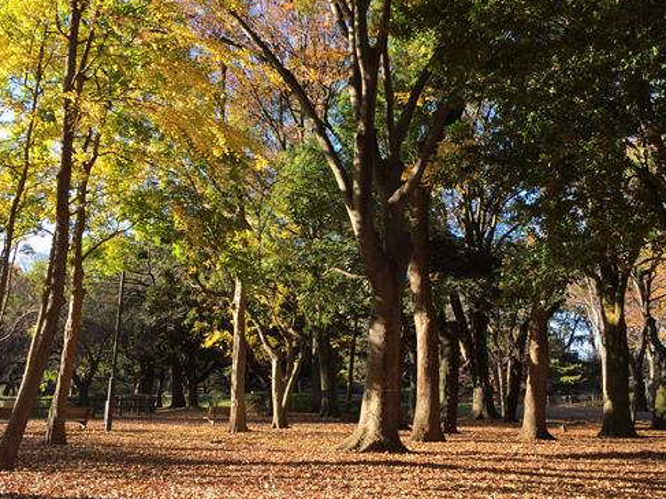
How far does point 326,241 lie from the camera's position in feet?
68.4

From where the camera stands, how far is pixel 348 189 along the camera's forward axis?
13.0m

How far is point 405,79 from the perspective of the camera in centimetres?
1604

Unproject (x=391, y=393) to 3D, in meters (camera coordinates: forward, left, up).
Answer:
(12.67, -1.07, -2.61)

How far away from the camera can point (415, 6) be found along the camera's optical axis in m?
11.0

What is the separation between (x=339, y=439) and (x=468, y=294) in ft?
18.1

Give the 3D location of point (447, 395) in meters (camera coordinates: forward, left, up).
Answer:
(20.22, -3.34, -4.25)

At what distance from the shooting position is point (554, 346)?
52.1 meters

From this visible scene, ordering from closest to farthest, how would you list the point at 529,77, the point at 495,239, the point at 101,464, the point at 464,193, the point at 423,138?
the point at 529,77
the point at 101,464
the point at 423,138
the point at 464,193
the point at 495,239

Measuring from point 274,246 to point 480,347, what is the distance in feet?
38.0

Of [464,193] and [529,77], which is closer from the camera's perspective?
[529,77]

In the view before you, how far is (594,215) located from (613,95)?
3009 mm

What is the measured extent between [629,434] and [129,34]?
16141mm

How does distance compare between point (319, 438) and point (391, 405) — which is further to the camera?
point (319, 438)

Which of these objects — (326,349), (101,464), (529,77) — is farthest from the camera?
(326,349)

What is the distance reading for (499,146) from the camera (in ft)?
34.5

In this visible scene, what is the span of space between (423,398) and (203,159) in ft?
23.6

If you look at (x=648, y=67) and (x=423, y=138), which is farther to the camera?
(x=423, y=138)

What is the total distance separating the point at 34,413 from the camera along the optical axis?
32796mm

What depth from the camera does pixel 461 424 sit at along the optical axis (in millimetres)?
25166

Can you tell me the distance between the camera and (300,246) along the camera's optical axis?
21.3 meters

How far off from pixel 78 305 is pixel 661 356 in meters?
18.3

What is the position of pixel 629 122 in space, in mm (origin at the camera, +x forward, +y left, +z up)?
(7956, -3417, 1464)
